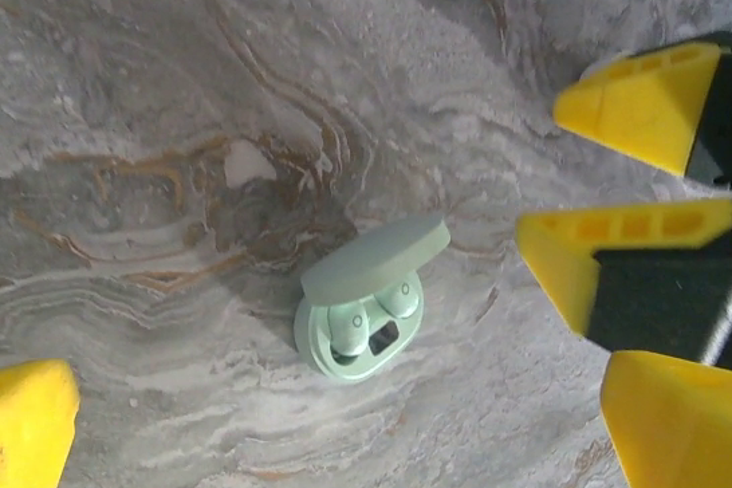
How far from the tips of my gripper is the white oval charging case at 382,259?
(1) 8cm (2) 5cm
1
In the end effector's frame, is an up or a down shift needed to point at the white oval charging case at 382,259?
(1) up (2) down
2
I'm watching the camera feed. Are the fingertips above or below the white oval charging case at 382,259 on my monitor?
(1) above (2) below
2
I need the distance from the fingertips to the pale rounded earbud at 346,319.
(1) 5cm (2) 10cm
2
